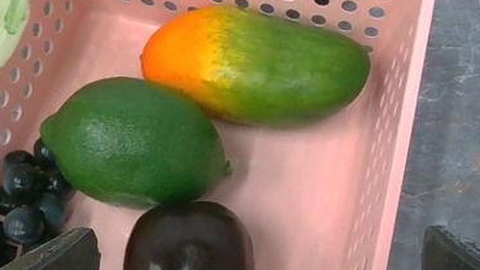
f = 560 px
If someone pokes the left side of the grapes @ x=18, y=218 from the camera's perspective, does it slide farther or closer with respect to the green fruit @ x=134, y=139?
Closer.
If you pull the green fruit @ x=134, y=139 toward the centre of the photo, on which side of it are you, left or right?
Right.
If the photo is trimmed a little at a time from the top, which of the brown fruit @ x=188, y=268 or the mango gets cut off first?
The mango.
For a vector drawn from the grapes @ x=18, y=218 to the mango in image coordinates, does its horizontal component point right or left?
Right.
